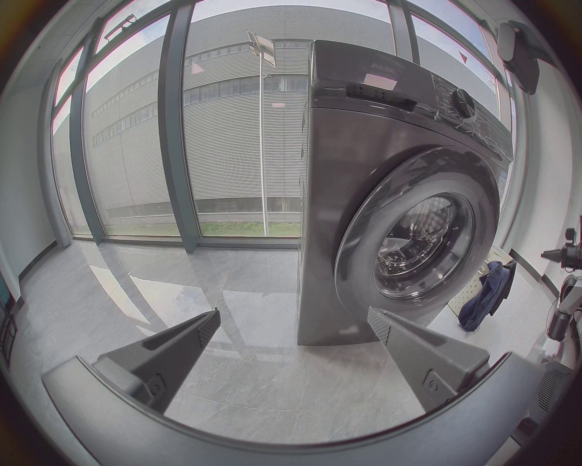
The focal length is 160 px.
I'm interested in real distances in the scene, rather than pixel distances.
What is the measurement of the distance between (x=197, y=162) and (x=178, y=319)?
943mm

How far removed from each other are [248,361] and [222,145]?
3.691 ft

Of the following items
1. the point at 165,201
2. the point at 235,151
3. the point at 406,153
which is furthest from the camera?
the point at 165,201

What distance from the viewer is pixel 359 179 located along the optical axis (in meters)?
0.239

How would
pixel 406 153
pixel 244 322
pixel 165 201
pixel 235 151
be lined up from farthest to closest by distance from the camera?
1. pixel 165 201
2. pixel 235 151
3. pixel 244 322
4. pixel 406 153

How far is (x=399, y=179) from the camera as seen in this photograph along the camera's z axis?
20.3 cm

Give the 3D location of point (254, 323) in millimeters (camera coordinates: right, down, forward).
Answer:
(-158, 397, 620)

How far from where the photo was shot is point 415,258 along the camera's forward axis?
1.364ft

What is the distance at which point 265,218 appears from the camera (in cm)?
109.6

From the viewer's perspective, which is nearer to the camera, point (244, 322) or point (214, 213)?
point (244, 322)

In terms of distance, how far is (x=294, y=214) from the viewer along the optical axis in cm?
108.0

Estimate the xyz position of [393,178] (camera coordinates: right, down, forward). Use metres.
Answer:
(0.153, -0.081, 0.201)

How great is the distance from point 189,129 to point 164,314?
110.1 centimetres

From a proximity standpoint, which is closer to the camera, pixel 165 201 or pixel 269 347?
pixel 269 347

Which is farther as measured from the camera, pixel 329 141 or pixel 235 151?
pixel 235 151

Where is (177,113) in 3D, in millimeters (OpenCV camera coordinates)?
(-720, -763, 715)

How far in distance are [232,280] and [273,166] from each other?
725 mm

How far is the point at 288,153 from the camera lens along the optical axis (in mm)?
894

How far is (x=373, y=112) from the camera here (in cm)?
18.3

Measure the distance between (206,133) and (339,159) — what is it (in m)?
0.997

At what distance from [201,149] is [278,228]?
76.1 centimetres

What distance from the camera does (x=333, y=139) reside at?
0.211 m

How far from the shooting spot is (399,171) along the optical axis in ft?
0.646
